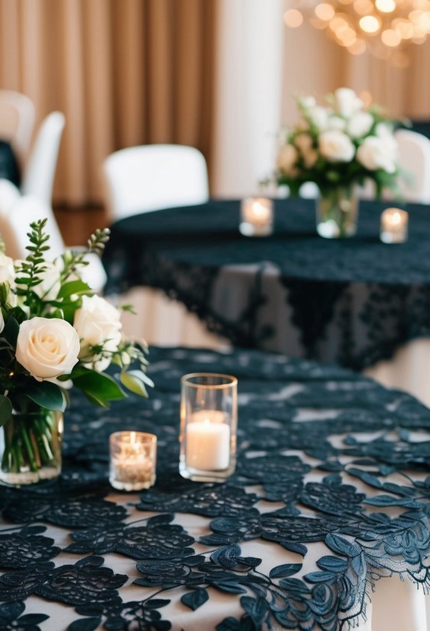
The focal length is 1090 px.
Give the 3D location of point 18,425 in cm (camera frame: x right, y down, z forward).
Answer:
(-29, 16, 162)

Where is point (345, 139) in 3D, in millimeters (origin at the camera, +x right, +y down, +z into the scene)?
(395, -532, 3296)

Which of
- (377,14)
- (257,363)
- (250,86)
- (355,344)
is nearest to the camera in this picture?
(257,363)

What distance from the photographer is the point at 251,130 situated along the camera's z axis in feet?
26.9

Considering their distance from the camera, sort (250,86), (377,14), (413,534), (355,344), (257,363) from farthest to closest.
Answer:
(250,86) > (377,14) > (355,344) > (257,363) > (413,534)

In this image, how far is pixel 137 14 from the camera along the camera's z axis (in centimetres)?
879

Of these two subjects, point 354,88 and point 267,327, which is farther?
point 354,88

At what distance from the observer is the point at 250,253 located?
10.7 ft

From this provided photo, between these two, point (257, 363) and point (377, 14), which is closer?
point (257, 363)

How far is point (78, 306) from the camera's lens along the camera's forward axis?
159 cm

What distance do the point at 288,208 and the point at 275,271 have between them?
112 centimetres

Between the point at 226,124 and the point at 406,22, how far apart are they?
1.87 m

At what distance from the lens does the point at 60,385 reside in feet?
5.27

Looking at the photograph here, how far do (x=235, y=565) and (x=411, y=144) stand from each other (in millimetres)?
3694

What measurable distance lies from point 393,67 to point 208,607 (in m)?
8.89

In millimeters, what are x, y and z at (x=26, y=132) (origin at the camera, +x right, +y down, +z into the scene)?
(-1035, -1006, 6034)

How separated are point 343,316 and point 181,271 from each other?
0.51 m

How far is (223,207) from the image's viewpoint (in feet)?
13.4

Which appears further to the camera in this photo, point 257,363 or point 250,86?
point 250,86

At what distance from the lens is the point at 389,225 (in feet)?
11.3

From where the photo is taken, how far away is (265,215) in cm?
352

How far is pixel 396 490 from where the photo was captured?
5.35 ft

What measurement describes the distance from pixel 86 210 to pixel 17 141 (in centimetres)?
283
